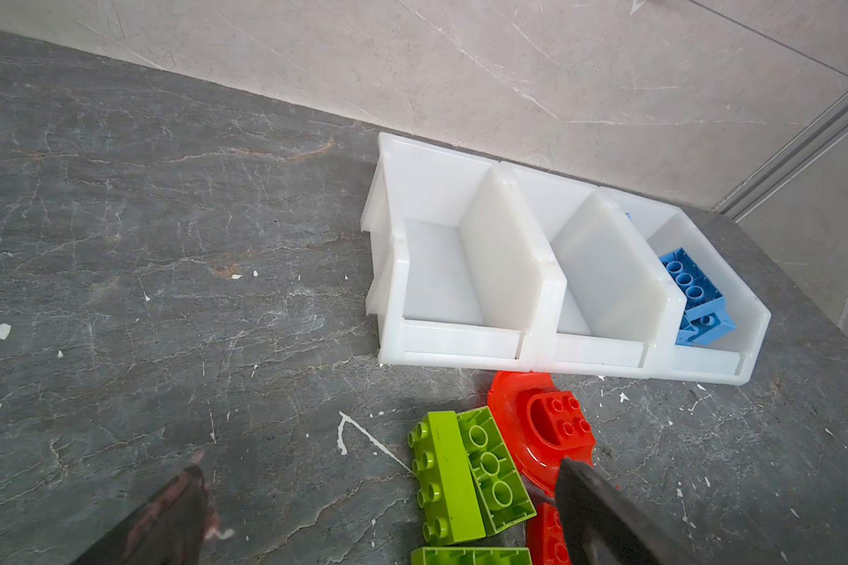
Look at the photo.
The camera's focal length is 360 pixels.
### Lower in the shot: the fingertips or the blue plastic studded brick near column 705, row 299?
the fingertips

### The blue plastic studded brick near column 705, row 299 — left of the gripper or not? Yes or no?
no

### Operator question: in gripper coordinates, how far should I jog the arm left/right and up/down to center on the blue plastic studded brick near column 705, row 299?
right by 30.4 centimetres and down by 7.4 centimetres

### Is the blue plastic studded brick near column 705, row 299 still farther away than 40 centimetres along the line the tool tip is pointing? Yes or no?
no

